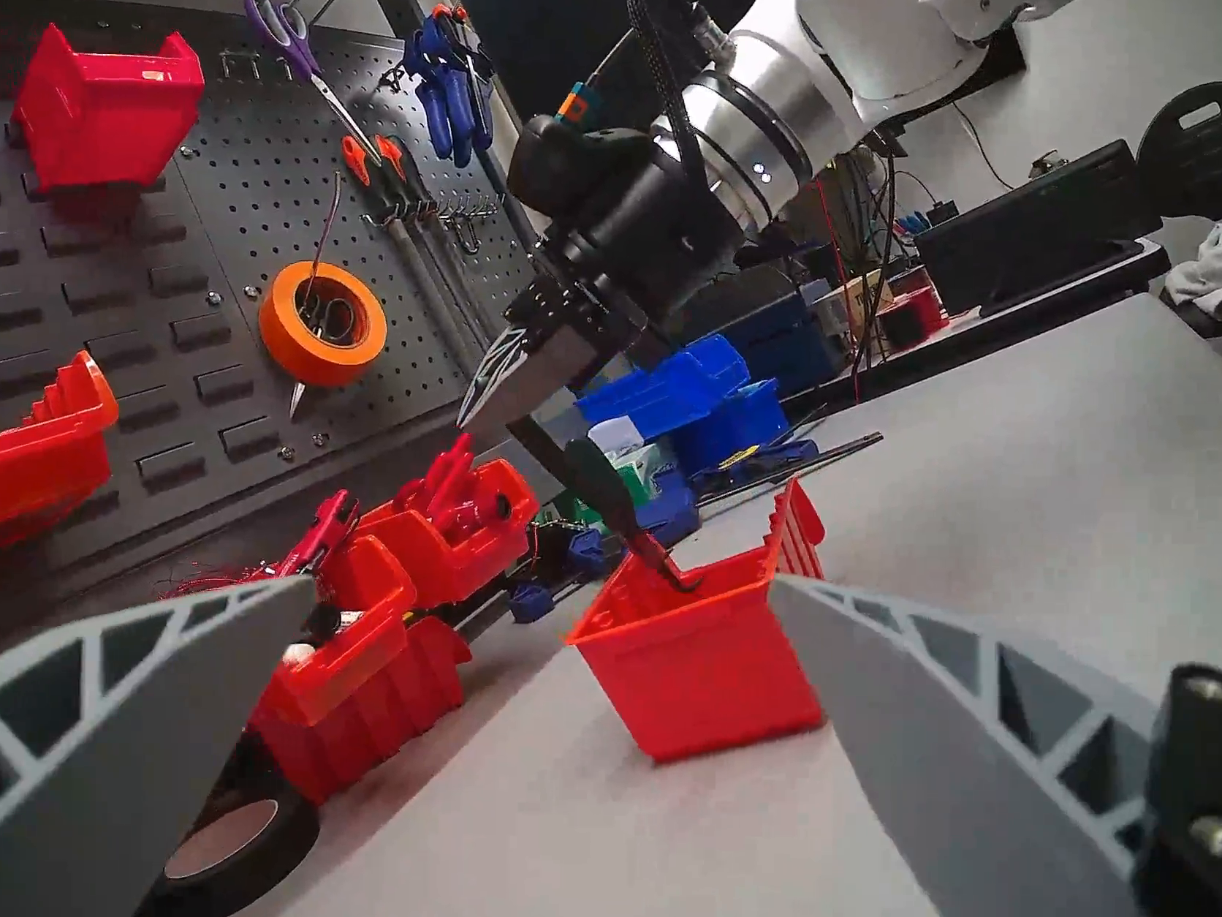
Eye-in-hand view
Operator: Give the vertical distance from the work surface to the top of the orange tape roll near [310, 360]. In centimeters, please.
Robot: approximately 37.3 centimeters
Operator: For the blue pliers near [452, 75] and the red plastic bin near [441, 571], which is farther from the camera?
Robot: the blue pliers
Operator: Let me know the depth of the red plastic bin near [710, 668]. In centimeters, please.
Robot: approximately 29.7 centimeters
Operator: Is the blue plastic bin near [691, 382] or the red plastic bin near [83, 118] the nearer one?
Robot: the red plastic bin
